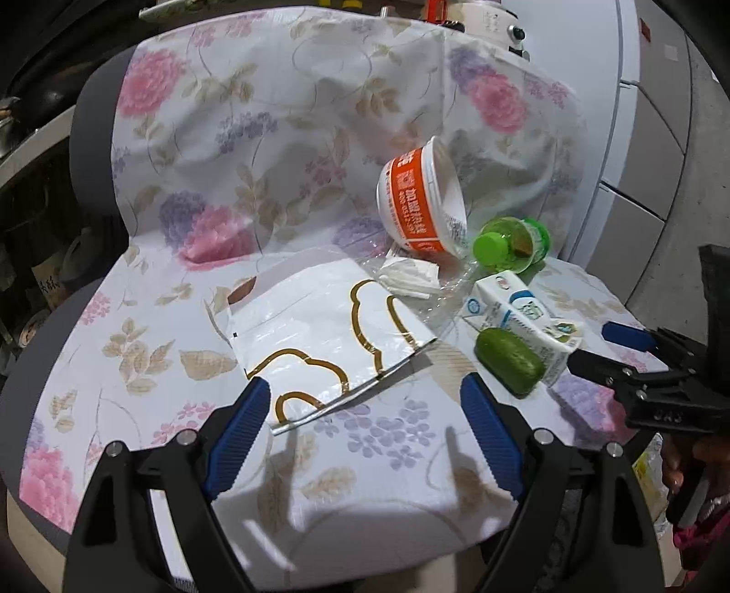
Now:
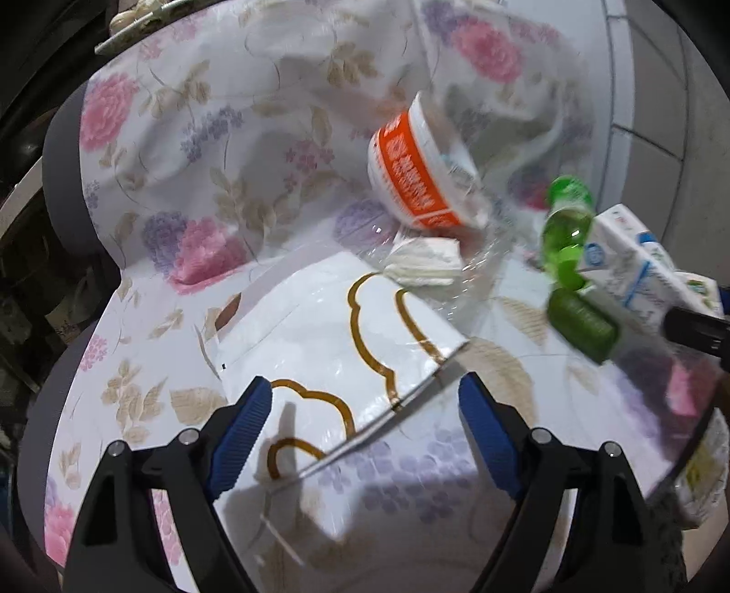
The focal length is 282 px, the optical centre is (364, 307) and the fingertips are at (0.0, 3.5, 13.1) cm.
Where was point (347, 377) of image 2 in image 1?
[345, 352]
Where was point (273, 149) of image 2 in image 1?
[297, 159]
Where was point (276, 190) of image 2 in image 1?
[291, 195]
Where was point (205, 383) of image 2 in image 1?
[214, 348]
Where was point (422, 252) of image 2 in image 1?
[410, 270]
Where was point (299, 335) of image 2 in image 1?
[307, 317]
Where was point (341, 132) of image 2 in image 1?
[357, 155]
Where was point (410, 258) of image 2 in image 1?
[400, 273]
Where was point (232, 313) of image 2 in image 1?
[246, 292]
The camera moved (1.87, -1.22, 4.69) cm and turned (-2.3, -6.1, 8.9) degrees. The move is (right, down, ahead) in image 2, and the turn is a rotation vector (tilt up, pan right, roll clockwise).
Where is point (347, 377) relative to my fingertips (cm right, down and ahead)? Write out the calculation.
Same point in image 1: (345, 352)
Lens distortion: small
Without the rotation = (345, 352) rotated by (2.3, 6.1, -8.9) degrees = (381, 341)
Disparity in y = 341 − 377 = -36 px
Pixels from centre = 341 − 307 = 34 px
Depth = (focal length × move down − pixels from centre × move ahead) ÷ disparity = (282 × (-1.22) − 34 × 4.69) ÷ (-36) = (-344.04 − 159.46) ÷ (-36) = -503.5 ÷ (-36) = 14.0 cm
Right of the camera = (x − centre x) × depth ÷ focal length = (347 − 364) × 14.0 ÷ 282 = -0.8 cm
Down from the camera = (y − centre y) × depth ÷ focal length = (377 − 307) × 14.0 ÷ 282 = 3.5 cm
From the fingertips = (right, down, depth) − fingertips = (-0.8, 3.5, 14.0) − (0.0, 3.5, 13.1) = (-0.8, 0.0, 0.9) cm
Would closing now pinch that exact spot? maybe
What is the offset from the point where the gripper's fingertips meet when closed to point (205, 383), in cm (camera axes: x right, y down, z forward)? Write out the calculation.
Same point in image 1: (214, 348)
Lens distortion: too large to triangulate
Estimated depth ≈ 16.7 cm
Right of the camera ≈ -11.0 cm
Down from the camera ≈ 5.3 cm
From the fingertips = (right, down, depth) − fingertips = (-11.0, 5.3, 16.7) − (0.0, 3.5, 13.1) = (-11.0, 1.8, 3.6) cm
Would closing now pinch that exact spot? no
